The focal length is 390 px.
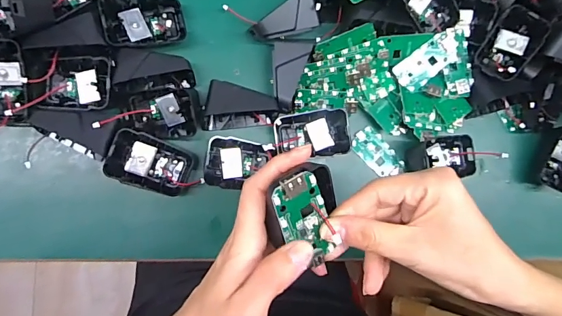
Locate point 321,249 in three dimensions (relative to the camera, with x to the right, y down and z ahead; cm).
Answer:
(2.5, 5.7, 24.4)

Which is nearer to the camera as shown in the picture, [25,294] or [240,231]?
[240,231]

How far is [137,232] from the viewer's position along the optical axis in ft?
1.191

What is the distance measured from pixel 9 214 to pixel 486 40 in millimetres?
479

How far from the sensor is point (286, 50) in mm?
360

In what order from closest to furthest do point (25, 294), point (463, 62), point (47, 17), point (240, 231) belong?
point (240, 231) → point (47, 17) → point (463, 62) → point (25, 294)

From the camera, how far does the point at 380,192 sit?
0.238m

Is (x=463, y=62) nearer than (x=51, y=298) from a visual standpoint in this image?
Yes

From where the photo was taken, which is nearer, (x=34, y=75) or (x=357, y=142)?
(x=34, y=75)

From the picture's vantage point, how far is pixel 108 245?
354 mm

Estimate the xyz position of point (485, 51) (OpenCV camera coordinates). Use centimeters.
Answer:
(20.6, -10.7, 38.8)

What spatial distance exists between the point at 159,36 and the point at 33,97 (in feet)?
0.396

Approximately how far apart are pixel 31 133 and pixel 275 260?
0.893ft

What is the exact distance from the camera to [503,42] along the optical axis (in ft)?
1.283

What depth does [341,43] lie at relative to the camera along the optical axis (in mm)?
378

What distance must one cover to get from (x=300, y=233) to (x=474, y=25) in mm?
310

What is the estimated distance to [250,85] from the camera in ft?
1.284

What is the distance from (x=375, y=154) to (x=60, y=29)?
0.315 m

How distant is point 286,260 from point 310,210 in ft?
0.106

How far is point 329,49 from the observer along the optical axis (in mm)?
379

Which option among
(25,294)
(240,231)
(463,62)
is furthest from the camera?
(25,294)

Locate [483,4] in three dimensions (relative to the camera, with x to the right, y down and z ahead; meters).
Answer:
(0.206, -0.156, 0.392)

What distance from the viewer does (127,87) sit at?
365mm
